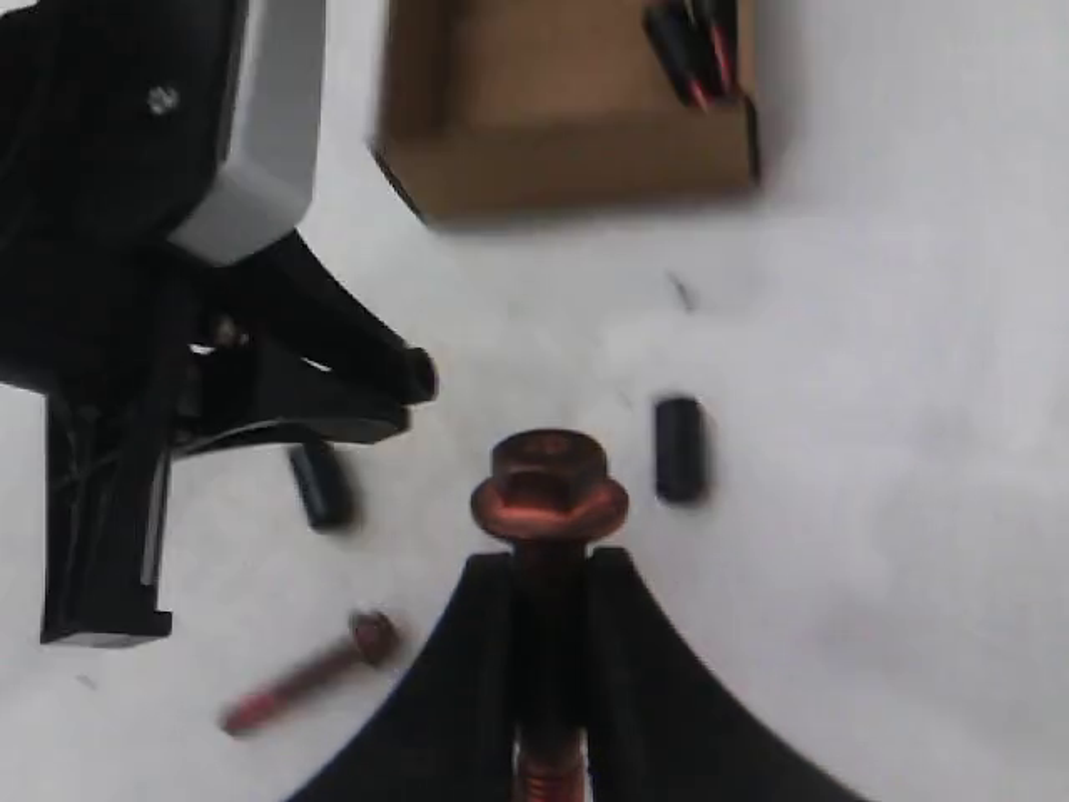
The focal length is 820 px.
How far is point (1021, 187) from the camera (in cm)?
25.5
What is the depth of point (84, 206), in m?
0.139
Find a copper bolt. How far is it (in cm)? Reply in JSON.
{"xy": [369, 644], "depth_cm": 25.9}
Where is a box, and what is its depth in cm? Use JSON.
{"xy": [525, 104], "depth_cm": 30.7}
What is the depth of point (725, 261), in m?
0.270
